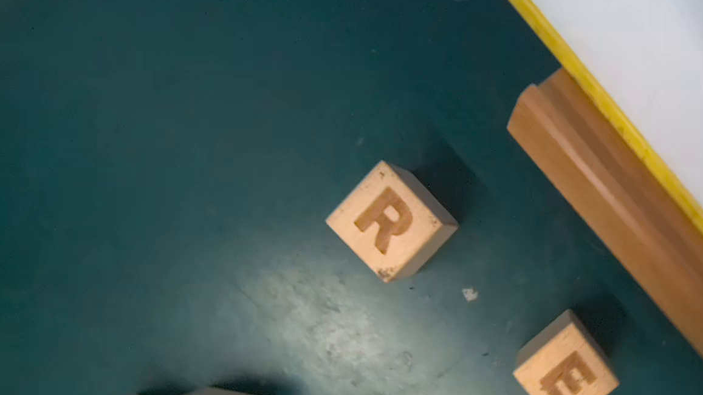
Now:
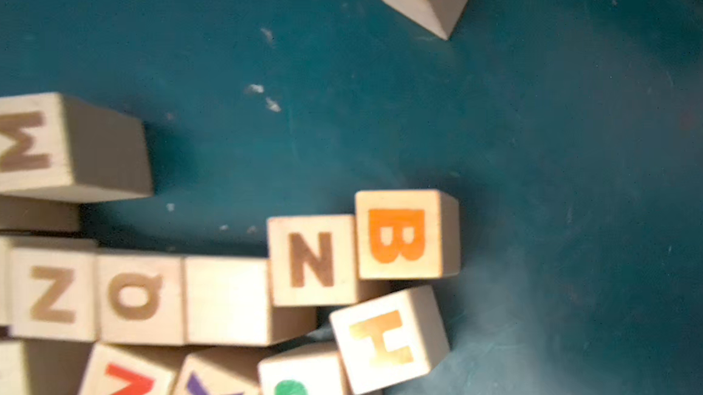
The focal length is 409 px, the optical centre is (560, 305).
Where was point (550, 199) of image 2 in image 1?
out of view
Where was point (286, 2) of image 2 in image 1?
[435, 333]
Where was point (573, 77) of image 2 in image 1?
out of view
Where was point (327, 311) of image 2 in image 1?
out of view
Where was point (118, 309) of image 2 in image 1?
out of view
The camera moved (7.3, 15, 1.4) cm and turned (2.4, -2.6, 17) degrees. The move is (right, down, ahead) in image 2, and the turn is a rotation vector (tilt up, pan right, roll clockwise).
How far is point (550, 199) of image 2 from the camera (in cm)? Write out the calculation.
Match in image 1: out of view, so can't triangulate
Estimated depth ≈ 17.6 cm
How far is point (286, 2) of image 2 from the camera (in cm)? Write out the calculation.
Match in image 1: (435, 333)
Lens distortion: small, but non-square pixels can throw off triangulation
Estimated depth ≈ 16.8 cm
